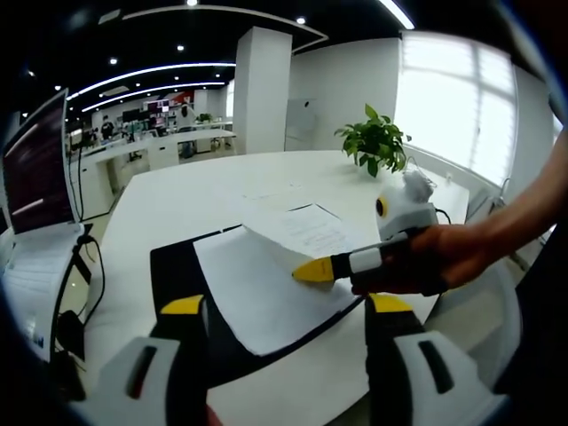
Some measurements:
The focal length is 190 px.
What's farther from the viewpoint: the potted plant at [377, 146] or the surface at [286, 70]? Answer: The surface at [286, 70].
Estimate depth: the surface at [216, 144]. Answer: 189.3 in.
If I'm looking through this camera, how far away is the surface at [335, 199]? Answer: 25.1 in.
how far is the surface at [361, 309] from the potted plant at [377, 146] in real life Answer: 31.2 in.
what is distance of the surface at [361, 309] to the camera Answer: 10.5 in.
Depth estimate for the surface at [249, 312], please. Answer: 10.0 in.
